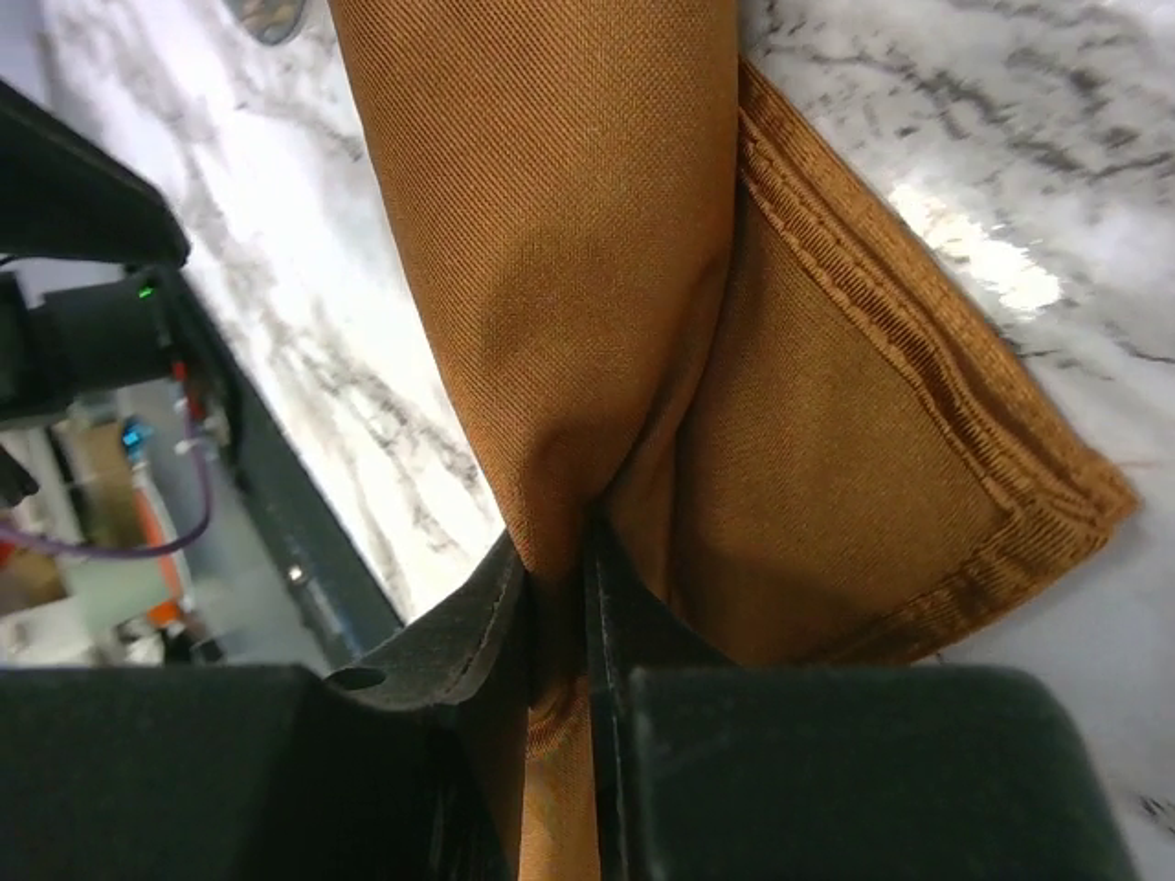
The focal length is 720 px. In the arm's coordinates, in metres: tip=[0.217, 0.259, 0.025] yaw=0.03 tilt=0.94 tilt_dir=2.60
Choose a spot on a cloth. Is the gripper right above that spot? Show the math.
Cloth: pixel (687, 329)
Spot straight below the gripper: (612, 517)
Offset right in the image ≈ 0.027 m
Offset up in the image ≈ 0.049 m
Image right, in the arm's axes = (cos(yaw), sin(yaw)) = (cos(0.03), sin(0.03)) = (1.000, 0.030)
Image up, in the arm's axes = (-sin(yaw), cos(yaw)) = (-0.030, 1.000)
Move = offset right × image right + offset up × image up = 0.027 × (1.000, 0.030) + 0.049 × (-0.030, 1.000) = (0.026, 0.050) m
Target = tip + move = (0.217, 0.259) + (0.026, 0.050) = (0.243, 0.309) m
Distance to move = √(0.026² + 0.050²) = 0.056 m
Lined up (within 0.02 m)? 0.056 ≥ 0.02, so no
